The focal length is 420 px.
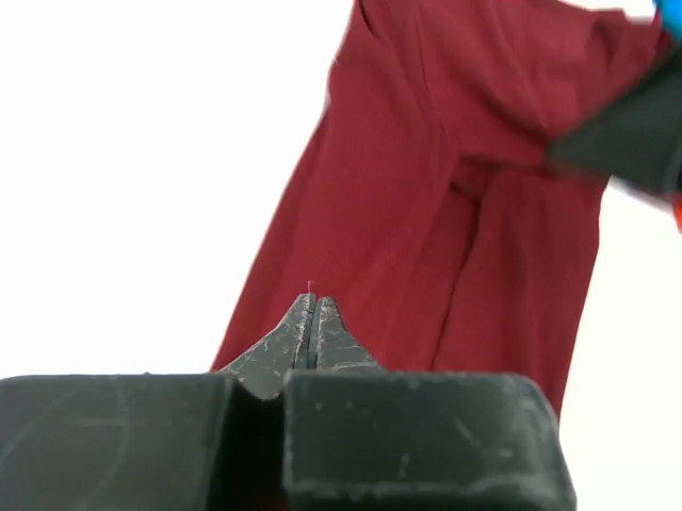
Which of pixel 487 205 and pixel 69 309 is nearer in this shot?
pixel 69 309

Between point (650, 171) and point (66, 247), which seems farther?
point (66, 247)

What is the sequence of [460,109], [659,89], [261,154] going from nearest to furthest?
[659,89]
[261,154]
[460,109]

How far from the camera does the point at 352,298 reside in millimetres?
270

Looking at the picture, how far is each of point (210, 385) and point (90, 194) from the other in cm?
25.1

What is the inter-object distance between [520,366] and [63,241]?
298 mm

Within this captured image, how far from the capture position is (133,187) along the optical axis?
25.4 centimetres

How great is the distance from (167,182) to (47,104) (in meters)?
0.09

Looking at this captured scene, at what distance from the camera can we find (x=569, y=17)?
384 millimetres

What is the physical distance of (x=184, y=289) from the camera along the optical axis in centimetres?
24.8

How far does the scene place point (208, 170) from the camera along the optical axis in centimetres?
26.8

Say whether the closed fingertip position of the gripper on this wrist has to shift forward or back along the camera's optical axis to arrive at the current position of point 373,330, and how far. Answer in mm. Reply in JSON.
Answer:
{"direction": "forward", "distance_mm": 119}

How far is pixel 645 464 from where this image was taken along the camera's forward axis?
0.987ft

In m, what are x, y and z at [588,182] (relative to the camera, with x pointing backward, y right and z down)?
(-0.346, 0.214, -0.064)

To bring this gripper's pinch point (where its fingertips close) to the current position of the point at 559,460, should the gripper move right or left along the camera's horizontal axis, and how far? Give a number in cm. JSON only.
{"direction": "right", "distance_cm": 2.2}

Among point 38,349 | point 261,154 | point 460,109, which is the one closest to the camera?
point 38,349

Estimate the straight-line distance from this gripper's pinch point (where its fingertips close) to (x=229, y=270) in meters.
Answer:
0.12

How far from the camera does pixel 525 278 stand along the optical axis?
0.31 metres

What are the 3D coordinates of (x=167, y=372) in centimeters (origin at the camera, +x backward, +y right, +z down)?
(-23.5, -9.3, 6.4)

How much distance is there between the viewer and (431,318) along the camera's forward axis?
0.917 ft

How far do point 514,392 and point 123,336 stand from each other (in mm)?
242

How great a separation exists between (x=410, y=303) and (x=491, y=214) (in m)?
0.10

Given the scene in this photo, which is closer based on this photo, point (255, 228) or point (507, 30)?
point (255, 228)

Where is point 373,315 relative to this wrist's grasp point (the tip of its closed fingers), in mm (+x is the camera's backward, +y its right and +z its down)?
(-122, 32, 20)

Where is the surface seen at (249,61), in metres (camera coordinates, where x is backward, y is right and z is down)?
(-0.294, -0.059, -0.140)

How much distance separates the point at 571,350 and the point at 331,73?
26.9cm

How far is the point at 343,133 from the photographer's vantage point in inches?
11.78
